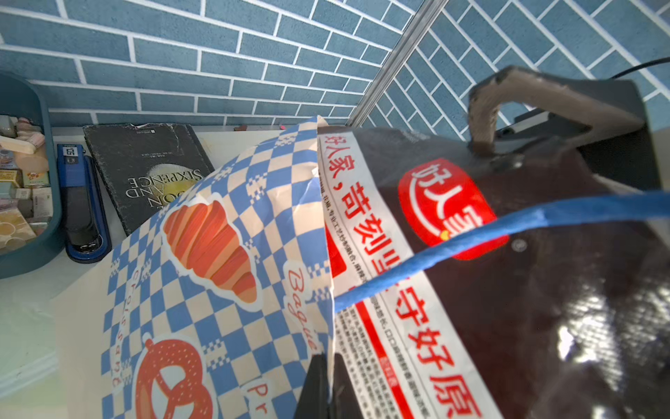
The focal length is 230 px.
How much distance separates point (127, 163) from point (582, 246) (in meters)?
0.472

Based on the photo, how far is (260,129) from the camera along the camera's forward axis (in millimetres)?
570

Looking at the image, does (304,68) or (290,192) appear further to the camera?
(304,68)

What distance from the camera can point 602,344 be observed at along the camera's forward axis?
67 mm

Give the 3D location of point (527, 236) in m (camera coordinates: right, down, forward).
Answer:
(0.064, 0.003, 0.075)

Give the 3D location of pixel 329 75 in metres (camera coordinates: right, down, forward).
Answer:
(0.004, -0.334, 0.560)

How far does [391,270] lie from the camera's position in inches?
3.65

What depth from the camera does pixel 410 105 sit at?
638mm

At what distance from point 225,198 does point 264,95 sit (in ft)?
1.523

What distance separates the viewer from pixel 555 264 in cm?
7.3

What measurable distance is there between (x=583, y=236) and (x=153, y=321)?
0.205 m

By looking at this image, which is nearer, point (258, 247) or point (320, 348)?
point (320, 348)

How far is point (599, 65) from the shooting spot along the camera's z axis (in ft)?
1.325

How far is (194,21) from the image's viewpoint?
34.5 cm

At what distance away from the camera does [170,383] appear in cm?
12.8

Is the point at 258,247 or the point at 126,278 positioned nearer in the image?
the point at 258,247

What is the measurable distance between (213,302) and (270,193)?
6.5 cm

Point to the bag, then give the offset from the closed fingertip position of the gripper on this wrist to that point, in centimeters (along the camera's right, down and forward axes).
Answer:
(217,308), offset (-5.9, -0.9, 3.1)
